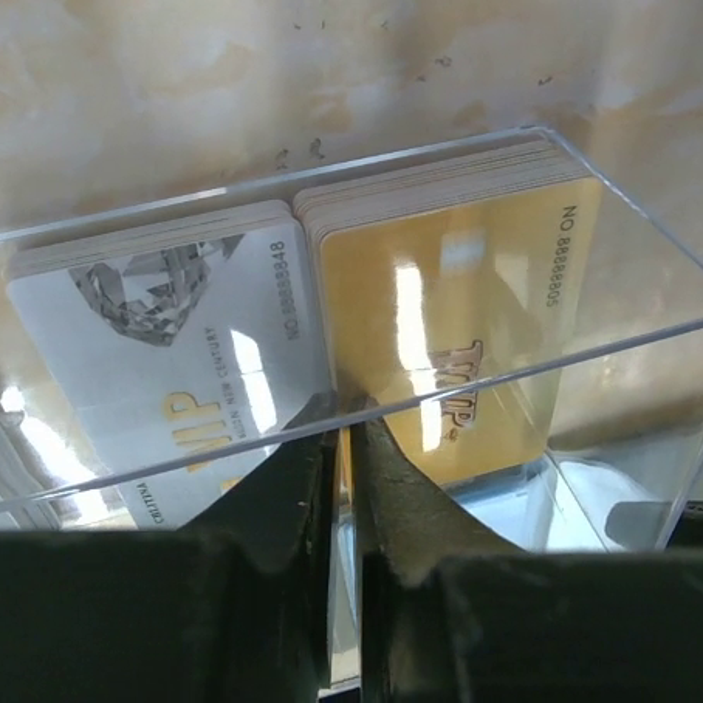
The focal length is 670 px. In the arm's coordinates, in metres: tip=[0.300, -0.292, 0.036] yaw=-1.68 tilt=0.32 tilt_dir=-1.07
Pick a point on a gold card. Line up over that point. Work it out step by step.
Gold card: at (452, 284)
Spot straight below the gripper: (342, 418)
Offset right in the picture ≈ 0.021 m
Offset up in the picture ≈ 0.035 m
Picture right, in the arm's axes = (cos(yaw), sin(yaw)) = (cos(-1.68), sin(-1.68)) = (-0.109, -0.994)
Picture up, in the arm's axes = (-sin(yaw), cos(yaw)) = (0.994, -0.109)
Move = offset right × picture right + offset up × picture up = 0.021 × (-0.109, -0.994) + 0.035 × (0.994, -0.109) = (0.033, -0.025) m
Goal = tip + move = (0.300, -0.292) + (0.033, -0.025) = (0.333, -0.317) m
Distance to move = √(0.033² + (-0.025)²) = 0.041 m
Lined up already (within 0.02 m)? 0.041 ≥ 0.02, so no
